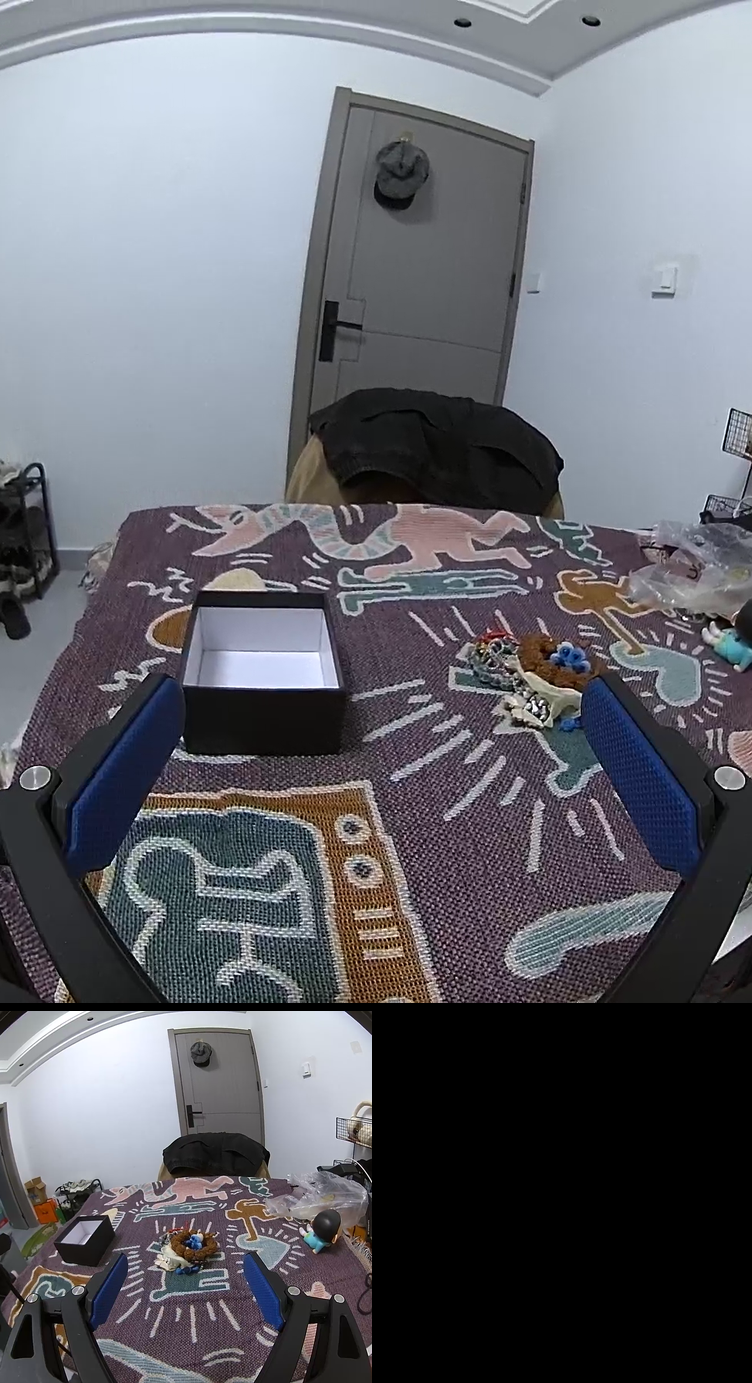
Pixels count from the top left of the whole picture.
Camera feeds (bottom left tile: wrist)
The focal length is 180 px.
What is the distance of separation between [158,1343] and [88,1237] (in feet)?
1.100

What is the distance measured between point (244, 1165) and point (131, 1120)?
141.3 cm

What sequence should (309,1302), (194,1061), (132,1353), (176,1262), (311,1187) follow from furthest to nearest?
1. (194,1061)
2. (311,1187)
3. (176,1262)
4. (132,1353)
5. (309,1302)

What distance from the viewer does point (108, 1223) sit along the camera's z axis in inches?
15.19

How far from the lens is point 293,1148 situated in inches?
45.36

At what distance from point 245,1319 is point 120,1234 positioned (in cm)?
34.2

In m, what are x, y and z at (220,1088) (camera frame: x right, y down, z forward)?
(0.347, -1.097, 1.509)

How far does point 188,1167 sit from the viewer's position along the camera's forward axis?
31.34 inches

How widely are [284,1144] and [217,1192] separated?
1.120 metres

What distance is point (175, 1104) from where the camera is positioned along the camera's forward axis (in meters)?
1.600

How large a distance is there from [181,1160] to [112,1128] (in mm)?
1331

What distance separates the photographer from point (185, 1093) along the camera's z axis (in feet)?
5.050

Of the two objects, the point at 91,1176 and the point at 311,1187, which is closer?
the point at 311,1187

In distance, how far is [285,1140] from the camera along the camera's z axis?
1261mm

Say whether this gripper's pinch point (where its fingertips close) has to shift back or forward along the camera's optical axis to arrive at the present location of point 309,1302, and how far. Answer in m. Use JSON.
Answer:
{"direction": "back", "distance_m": 0.071}

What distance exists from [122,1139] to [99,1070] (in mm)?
899

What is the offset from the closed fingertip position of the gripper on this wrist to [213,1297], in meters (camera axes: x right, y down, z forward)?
(0.041, 0.104, 0.103)

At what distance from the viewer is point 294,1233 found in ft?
1.102

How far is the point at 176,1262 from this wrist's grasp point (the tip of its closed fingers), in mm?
177

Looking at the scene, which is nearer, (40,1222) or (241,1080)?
(241,1080)

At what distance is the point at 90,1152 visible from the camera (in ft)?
5.861

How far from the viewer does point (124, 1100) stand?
61.65 inches

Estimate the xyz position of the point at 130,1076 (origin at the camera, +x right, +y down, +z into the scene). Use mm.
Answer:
(-566, -1257, 1458)

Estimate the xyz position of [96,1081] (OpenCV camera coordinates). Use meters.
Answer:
(-0.972, -1.291, 1.444)

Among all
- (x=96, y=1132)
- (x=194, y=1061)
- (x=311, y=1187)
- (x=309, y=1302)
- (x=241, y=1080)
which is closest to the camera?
(x=309, y=1302)

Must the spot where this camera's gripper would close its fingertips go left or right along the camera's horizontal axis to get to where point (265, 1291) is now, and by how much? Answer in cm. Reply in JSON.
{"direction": "right", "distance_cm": 4.0}
